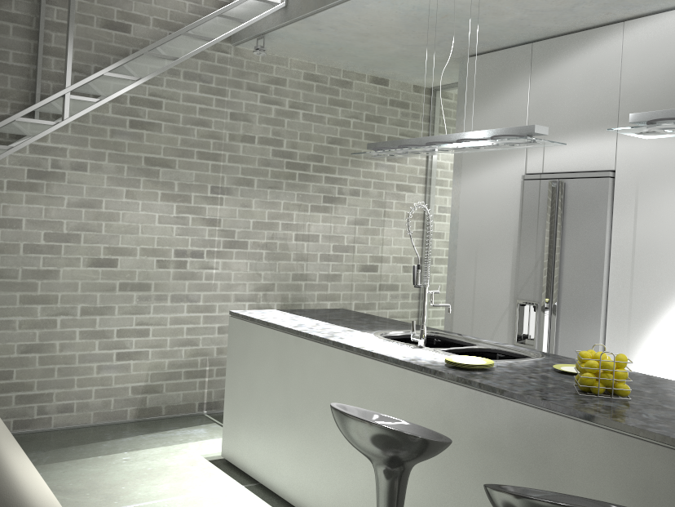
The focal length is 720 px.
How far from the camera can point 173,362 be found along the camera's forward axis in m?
5.77

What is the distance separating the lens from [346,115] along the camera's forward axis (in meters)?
6.52

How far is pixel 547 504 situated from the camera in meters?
1.73

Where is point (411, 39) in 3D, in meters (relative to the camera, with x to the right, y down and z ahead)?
(0.55, -1.60, 5.35)

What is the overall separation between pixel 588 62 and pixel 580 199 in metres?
0.92

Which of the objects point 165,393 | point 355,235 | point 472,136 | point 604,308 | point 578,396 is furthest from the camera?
point 355,235

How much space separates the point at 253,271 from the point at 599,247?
2.84 metres

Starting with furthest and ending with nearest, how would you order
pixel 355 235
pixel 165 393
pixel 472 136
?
pixel 355 235
pixel 165 393
pixel 472 136

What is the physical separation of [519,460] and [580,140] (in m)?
2.76

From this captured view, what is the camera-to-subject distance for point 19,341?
5.14 m

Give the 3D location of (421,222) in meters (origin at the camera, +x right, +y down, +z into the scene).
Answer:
(0.82, -0.31, 7.08)

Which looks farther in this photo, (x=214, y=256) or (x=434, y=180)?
(x=434, y=180)

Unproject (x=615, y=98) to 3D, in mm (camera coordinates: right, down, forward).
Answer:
(1782, -994, 4552)

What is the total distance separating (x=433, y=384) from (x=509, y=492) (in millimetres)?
1287

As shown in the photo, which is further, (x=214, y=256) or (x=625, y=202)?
(x=214, y=256)

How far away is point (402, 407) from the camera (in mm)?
3266

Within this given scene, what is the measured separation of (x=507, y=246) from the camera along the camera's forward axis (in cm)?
529

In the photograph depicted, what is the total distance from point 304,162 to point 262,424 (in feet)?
8.77

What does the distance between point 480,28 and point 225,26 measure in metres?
1.79

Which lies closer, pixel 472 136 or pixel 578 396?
pixel 578 396

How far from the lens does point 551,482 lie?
2.56 metres

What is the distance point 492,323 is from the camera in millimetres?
5402

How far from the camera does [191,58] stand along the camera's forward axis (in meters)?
5.69
